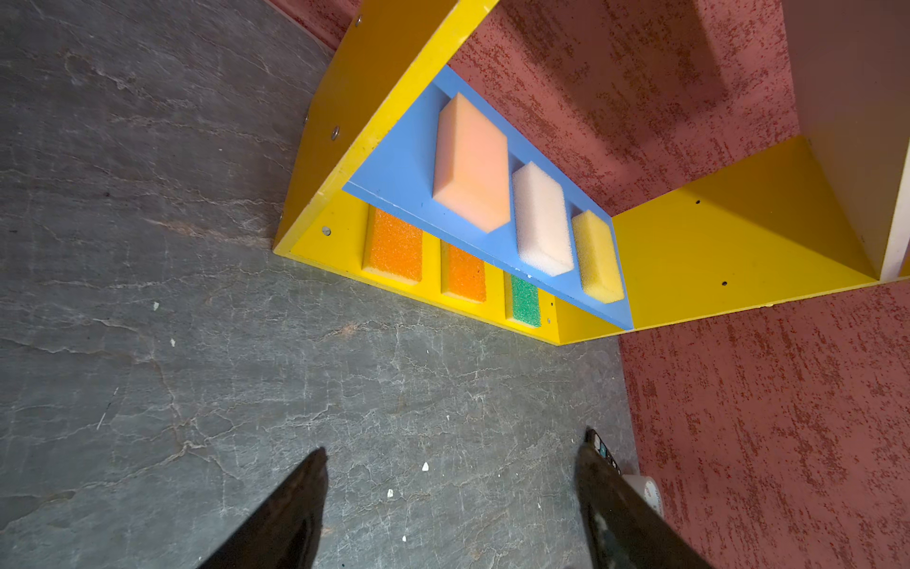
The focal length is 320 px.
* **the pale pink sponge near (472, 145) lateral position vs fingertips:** 22mm to the right.
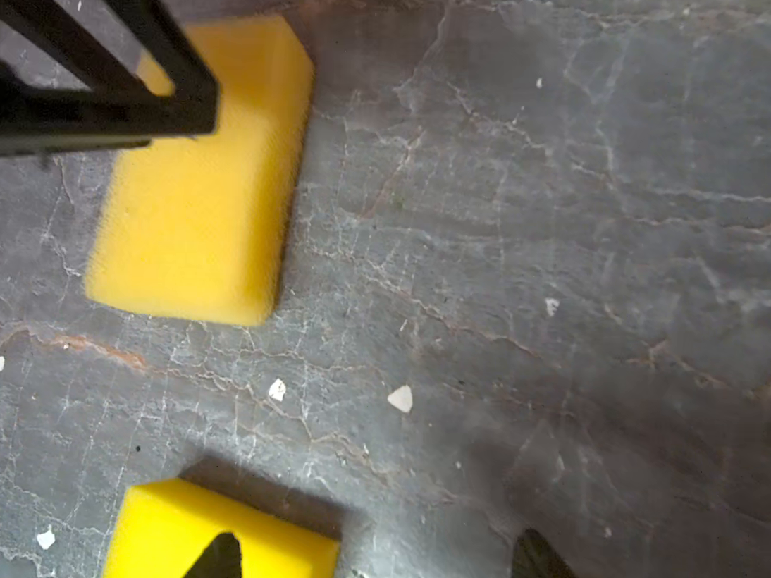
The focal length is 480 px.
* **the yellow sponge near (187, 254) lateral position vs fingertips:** 64mm to the left.
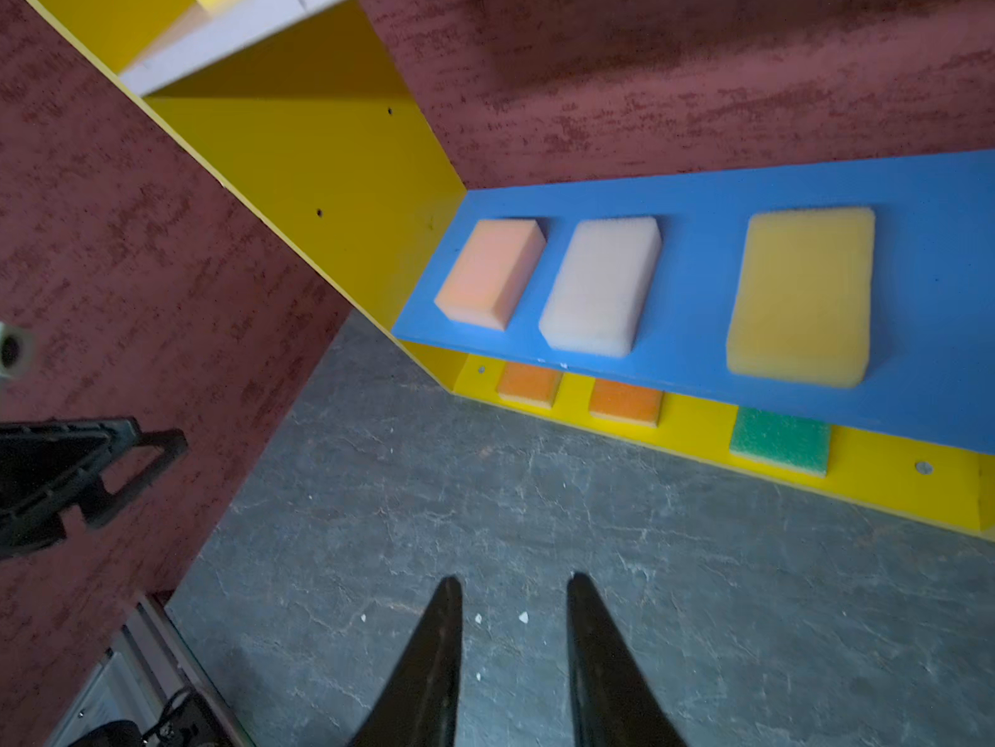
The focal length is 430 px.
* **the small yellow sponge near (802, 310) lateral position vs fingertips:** 179mm to the right.
